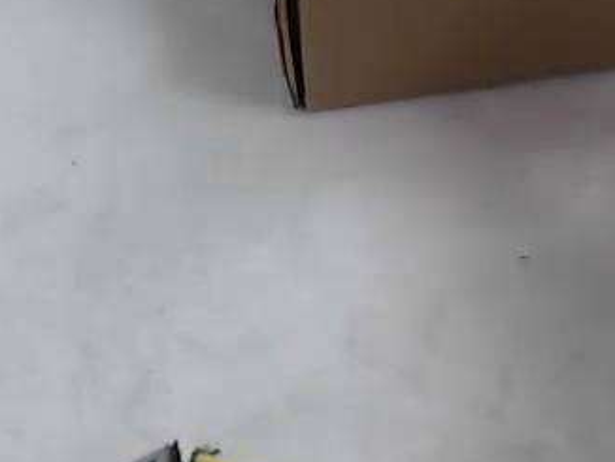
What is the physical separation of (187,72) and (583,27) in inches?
4.39

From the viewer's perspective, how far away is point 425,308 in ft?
0.684

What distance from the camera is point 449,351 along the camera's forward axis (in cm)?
20.1

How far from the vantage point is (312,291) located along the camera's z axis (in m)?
0.213

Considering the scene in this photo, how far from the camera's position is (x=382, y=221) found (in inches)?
8.83

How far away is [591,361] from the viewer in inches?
7.84

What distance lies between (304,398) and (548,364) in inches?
2.21

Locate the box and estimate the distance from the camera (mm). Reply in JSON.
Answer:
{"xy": [538, 0], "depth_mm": 223}

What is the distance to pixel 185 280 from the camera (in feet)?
0.712

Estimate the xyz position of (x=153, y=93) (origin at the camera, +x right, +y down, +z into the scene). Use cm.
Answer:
(-4.6, -4.1, 25.8)

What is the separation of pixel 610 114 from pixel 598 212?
3.3cm

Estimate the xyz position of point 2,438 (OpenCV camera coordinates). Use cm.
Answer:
(-7.1, 4.8, 19.2)

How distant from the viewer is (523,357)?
200 millimetres

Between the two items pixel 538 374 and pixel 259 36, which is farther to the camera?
pixel 259 36

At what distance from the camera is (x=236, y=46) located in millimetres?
268

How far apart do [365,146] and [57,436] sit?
113mm
